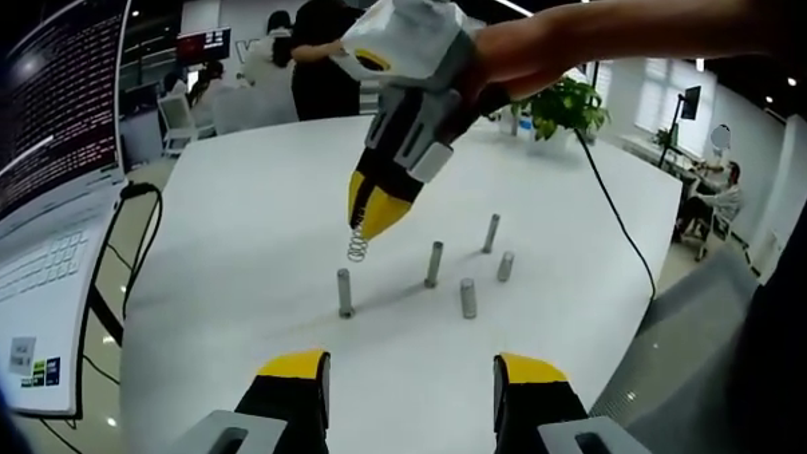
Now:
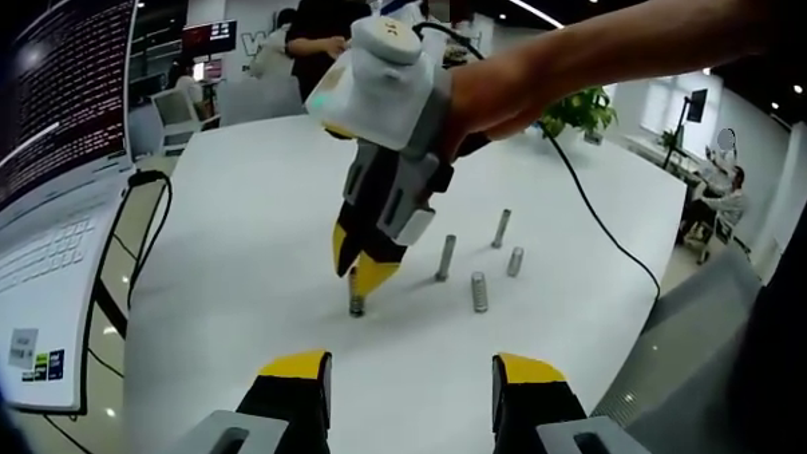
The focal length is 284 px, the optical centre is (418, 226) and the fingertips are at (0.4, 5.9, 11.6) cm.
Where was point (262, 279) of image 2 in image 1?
[258, 285]
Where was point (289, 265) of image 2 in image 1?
[285, 273]
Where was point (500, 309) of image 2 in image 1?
[491, 313]
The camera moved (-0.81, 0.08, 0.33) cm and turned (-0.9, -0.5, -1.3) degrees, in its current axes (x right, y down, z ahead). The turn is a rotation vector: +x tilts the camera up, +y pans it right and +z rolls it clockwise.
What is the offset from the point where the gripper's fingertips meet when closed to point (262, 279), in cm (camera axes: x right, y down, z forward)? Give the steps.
Same point in image 1: (258, 285)
Lens distortion: too large to triangulate
Depth by eye ≈ 28.9 cm
Right of the camera ≈ -17.9 cm
Down from the camera ≈ 6.0 cm
From the fingertips = (right, down, depth) - fingertips = (-17.9, 6.0, 28.9) - (0.4, 5.9, 11.6) = (-18.3, 0.1, 17.3) cm
Between the fingers? no
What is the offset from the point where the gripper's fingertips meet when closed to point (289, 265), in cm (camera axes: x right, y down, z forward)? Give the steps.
Same point in image 1: (285, 273)
Lens distortion: small
Without the rotation = (285, 273) rotated by (0.9, 0.5, 1.3) degrees = (287, 265)
Parallax in x = 287 - 289 = -2 px, too small to triangulate
Depth by eye ≈ 31.6 cm
Right of the camera ≈ -15.5 cm
Down from the camera ≈ 4.7 cm
From the fingertips = (right, down, depth) - fingertips = (-15.5, 4.7, 31.6) - (0.4, 5.9, 11.6) = (-15.9, -1.2, 20.0) cm
Between the fingers? no
